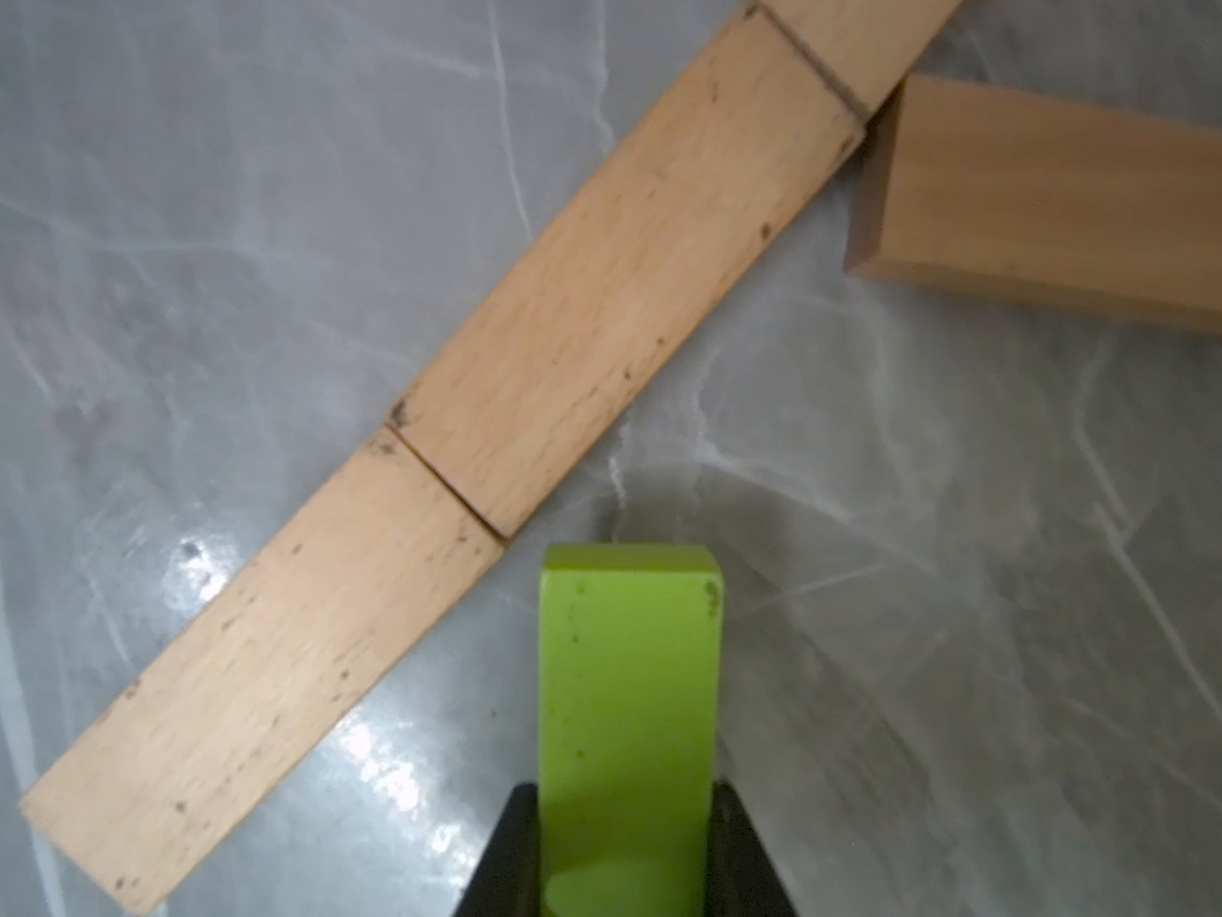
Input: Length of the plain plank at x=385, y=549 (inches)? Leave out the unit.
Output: 3.0
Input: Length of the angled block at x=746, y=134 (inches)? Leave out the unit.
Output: 2.9
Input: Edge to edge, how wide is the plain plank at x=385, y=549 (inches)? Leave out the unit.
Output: 0.9
